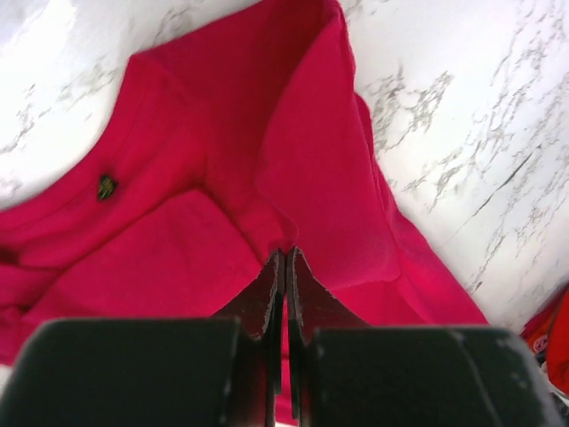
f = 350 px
In this image, the depth of the spot at (193, 117) is roughly 21.6 centimeters.
Measured from the camera, the spot at (102, 224) is 22.6 centimeters away.
The spot at (87, 267) appears at a camera distance of 23.4 centimeters.
